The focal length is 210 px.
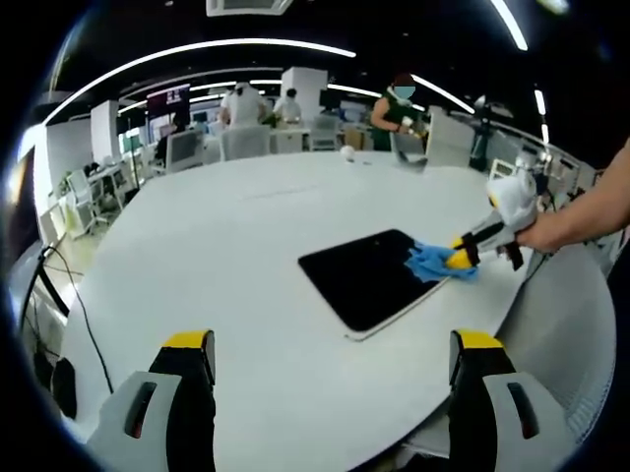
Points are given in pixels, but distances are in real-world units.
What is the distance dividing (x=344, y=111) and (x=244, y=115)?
4254 mm

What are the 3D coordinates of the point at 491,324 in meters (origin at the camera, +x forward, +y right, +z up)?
(0.220, 0.243, -0.125)

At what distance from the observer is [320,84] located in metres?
4.561

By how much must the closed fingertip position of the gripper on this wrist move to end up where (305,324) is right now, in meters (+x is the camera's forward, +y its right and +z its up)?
(0.107, -0.023, -0.048)

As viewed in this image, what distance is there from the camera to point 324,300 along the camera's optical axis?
26.0cm

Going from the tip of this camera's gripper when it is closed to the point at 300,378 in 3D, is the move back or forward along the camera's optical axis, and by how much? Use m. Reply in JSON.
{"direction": "forward", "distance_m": 0.050}

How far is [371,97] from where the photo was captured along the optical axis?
16.472 feet

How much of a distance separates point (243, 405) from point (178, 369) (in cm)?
13.7

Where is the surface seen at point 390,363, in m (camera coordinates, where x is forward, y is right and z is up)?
(0.190, 0.068, -0.132)

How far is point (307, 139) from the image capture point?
271.0 cm

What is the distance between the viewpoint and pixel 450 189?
769 millimetres

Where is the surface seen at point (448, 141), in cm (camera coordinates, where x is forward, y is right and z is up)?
(116.5, 84.5, 69.5)

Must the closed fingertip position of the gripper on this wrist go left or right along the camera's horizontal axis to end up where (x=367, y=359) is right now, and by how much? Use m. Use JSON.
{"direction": "right", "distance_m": 0.046}

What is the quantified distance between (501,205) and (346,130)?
14.976ft

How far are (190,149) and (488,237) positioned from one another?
7.340 ft

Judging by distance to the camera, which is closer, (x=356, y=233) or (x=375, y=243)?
(x=375, y=243)

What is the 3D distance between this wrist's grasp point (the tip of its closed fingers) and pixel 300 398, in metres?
0.106

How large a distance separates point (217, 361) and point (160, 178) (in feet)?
3.370

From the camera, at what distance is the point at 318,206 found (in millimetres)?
499

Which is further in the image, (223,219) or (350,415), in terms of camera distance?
(223,219)

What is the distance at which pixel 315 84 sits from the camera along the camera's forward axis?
4527 millimetres

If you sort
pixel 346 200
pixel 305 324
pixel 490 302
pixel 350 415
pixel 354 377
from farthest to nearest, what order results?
1. pixel 346 200
2. pixel 490 302
3. pixel 305 324
4. pixel 354 377
5. pixel 350 415

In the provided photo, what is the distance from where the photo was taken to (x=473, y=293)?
0.904 feet

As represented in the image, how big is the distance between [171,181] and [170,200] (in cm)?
27.6

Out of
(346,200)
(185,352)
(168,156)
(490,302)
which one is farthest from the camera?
(168,156)

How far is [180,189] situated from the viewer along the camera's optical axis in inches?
24.08

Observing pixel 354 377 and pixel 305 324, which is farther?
pixel 305 324
